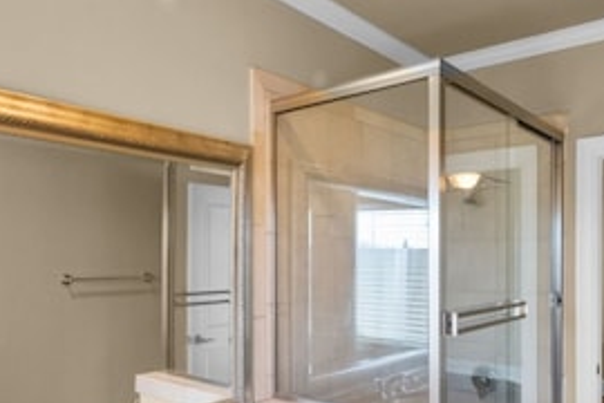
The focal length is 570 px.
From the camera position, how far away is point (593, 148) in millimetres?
2945

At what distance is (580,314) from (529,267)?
1.21ft

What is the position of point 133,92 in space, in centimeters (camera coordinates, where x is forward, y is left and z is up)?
(190, 55, 34)

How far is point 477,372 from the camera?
8.12 ft

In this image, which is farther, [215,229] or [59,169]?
[215,229]

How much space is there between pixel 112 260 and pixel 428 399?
1.19 metres

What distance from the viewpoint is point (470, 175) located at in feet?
8.03

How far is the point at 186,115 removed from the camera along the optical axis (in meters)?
2.08

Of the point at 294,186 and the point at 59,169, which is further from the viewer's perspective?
the point at 294,186

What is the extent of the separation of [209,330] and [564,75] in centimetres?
229

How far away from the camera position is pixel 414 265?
2217mm

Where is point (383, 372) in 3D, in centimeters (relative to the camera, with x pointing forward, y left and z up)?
(238, -35, -74)

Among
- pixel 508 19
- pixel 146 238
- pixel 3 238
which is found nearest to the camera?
pixel 3 238

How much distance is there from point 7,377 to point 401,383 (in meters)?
1.43

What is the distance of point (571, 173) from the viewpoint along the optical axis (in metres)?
2.99

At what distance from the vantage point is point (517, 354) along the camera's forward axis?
112 inches

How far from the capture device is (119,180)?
184 cm

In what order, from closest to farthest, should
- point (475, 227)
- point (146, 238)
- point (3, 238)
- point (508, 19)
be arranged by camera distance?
point (3, 238) < point (146, 238) < point (475, 227) < point (508, 19)

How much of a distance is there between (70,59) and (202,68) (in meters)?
0.53

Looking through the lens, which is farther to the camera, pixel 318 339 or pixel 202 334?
pixel 318 339

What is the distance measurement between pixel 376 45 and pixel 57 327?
2.17m

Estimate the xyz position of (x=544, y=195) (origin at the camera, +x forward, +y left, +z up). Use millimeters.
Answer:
(2975, -1254, 11)

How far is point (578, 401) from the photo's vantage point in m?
2.84
